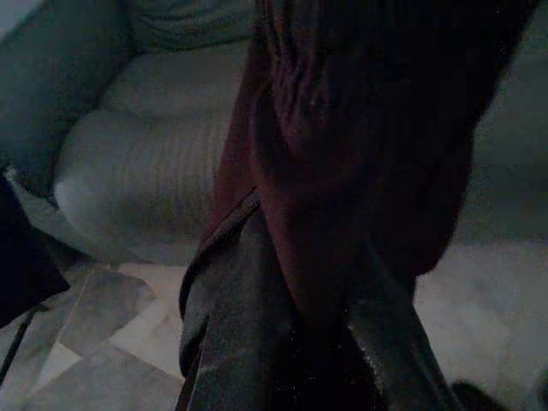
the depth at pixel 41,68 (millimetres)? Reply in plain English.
Maybe 582 mm.
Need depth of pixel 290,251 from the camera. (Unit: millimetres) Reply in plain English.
That's 60 mm.
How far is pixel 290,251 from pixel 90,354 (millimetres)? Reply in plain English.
Straight line: 947 mm.
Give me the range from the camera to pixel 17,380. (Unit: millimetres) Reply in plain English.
Close to 819 mm.
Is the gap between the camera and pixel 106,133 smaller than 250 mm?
no
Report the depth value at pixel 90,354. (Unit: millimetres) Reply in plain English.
About 821 mm from the camera.
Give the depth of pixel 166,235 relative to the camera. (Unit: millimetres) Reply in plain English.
Roughly 575 mm.
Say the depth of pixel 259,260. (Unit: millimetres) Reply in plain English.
I'd estimate 61 mm.
